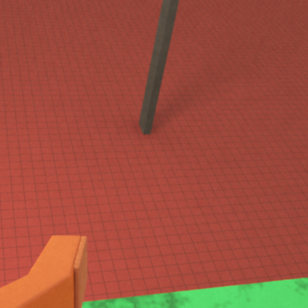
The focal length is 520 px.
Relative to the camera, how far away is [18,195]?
1.780 meters

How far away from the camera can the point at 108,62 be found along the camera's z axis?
103.31 inches

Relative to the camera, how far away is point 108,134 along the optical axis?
2.147 m

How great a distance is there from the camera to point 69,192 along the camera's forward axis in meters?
1.835

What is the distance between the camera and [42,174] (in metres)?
1.886

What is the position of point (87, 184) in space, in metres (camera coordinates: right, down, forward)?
(-0.245, 0.111, 1.886)

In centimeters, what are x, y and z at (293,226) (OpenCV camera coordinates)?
(50.8, 26.2, 191.1)

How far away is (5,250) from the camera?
1.587 meters

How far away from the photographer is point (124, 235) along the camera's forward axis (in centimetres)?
172.4

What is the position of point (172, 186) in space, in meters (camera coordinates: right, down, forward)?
(0.068, 0.120, 1.966)

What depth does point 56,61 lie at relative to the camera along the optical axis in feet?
8.347

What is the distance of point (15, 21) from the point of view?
9.178ft
